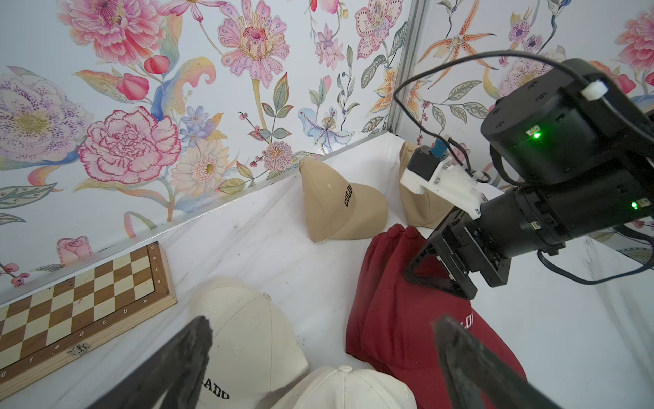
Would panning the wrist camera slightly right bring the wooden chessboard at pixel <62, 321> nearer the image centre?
No
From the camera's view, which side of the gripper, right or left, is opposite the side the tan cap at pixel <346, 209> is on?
Left
